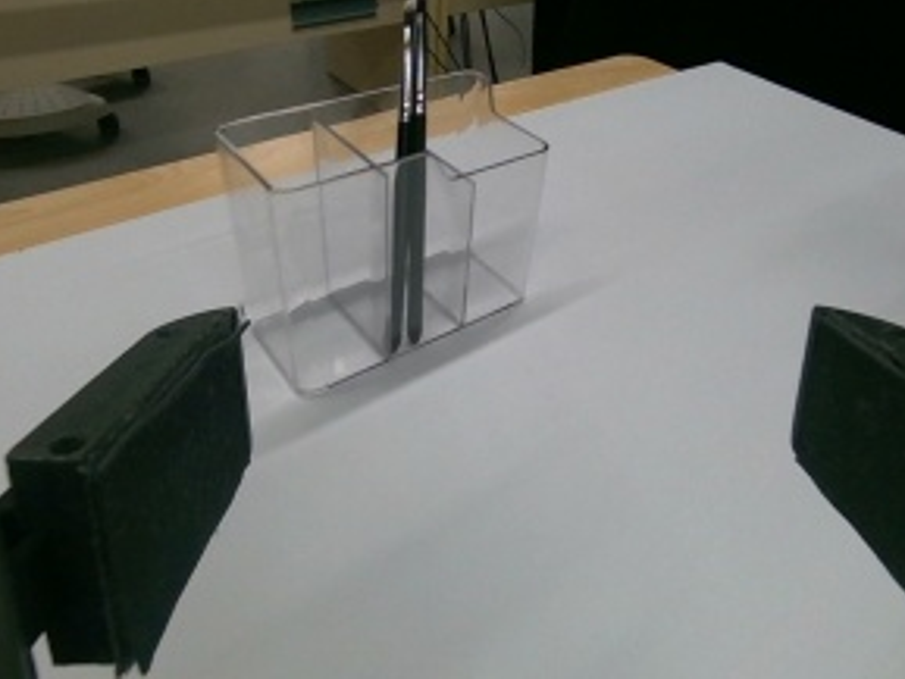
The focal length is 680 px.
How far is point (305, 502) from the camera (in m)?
0.250
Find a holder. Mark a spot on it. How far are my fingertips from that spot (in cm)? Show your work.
Where the fingertips would meet: at (509, 347), depth ≈ 11.4 cm
Holder: at (336, 192), depth ≈ 23.8 cm
Forward = object depth − fingertip depth = 23.8 − 11.4 = 12.4 cm
Right of the fingertips ≈ -5.0 cm
Down from the fingertips ≈ -4.6 cm
Distance = √(forward² + right² + down²) = √(12.4² + (-5.0)² + (-4.6)²) = 14.1 cm
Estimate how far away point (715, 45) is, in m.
1.395
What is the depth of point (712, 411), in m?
0.295
